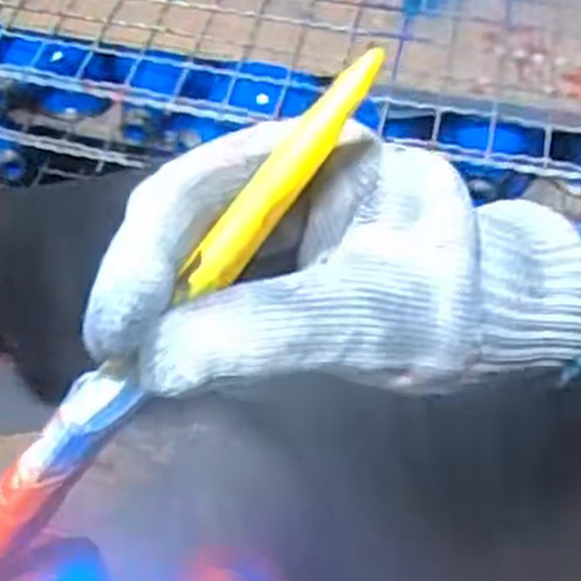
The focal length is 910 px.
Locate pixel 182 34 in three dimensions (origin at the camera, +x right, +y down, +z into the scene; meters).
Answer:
(-0.080, -0.185, 0.664)

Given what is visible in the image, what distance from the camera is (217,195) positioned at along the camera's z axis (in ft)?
0.741

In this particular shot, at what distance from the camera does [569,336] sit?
0.272m

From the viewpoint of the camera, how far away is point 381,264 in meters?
0.240

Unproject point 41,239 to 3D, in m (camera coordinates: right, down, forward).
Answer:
(-0.176, -0.036, 0.627)

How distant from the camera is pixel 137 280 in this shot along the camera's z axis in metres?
0.214

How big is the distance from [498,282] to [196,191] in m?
0.088

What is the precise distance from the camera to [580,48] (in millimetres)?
679

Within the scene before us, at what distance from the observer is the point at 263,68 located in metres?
0.657

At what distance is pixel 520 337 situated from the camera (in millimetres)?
263

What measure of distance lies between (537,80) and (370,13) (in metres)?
0.129

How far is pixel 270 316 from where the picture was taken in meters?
0.225

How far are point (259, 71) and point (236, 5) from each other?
0.217 feet

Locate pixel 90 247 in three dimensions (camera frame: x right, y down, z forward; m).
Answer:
(-0.143, -0.031, 0.640)

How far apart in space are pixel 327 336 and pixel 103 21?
501 millimetres

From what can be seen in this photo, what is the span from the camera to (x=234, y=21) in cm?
67.5
